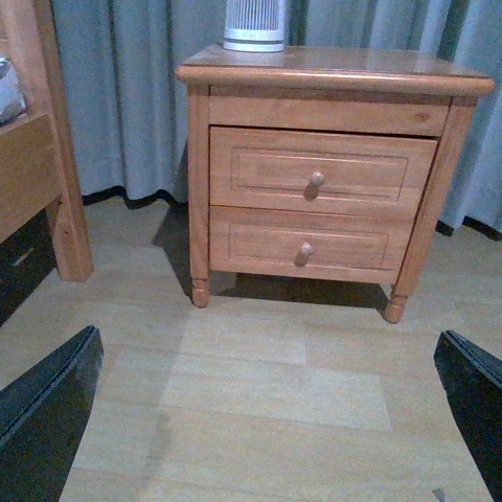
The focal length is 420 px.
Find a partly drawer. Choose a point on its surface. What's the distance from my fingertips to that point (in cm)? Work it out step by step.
Where the fingertips would meet: pixel (266, 344), depth ≈ 10.2 cm
Partly drawer: pixel (249, 107), depth ≈ 64.7 cm
Forward = object depth - fingertip depth = 64.7 - 10.2 = 54.5 cm
Right of the fingertips ≈ 2.2 cm
Down from the fingertips ≈ -25.4 cm
Straight-line distance = sqrt(forward^2 + right^2 + down^2) = sqrt(54.5^2 + 2.2^2 + (-25.4)^2) = 60.2 cm
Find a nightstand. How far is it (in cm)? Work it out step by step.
Pixel: (324, 151)
Edges: (190, 177), (447, 188)
Size in the image = sqrt((447 - 190)^2 + (188 - 177)^2) = 257 px
Physical size ≈ 42.6 cm
Distance = focal length * physical size / size in the image = 420 * 42.6 / 257 = 69.6 cm
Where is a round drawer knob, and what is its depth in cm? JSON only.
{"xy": [317, 178], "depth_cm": 70.0}
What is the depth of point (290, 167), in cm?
70.2
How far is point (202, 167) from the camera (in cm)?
70.2
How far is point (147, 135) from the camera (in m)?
1.148
